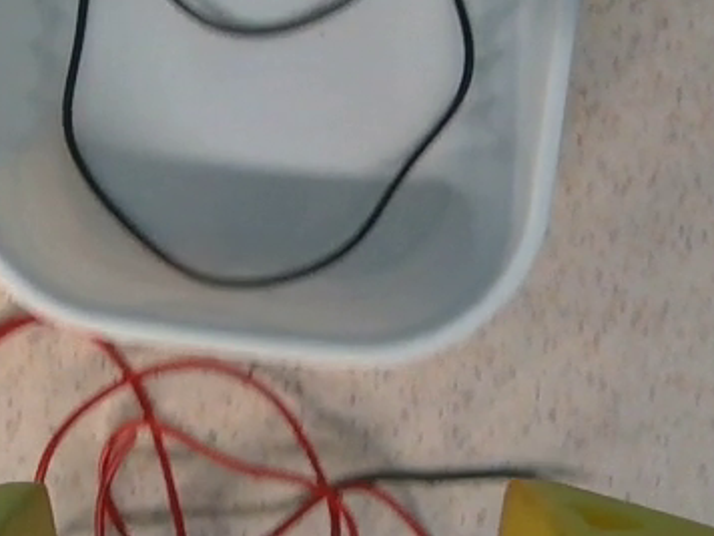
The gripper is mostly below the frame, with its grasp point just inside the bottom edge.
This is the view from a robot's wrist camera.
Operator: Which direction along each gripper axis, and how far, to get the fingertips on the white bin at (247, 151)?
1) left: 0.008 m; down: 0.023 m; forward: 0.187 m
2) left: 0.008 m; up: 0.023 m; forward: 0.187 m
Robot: 1) left: 0.008 m; down: 0.023 m; forward: 0.187 m
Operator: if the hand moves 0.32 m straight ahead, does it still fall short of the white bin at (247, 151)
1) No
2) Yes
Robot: 1) No
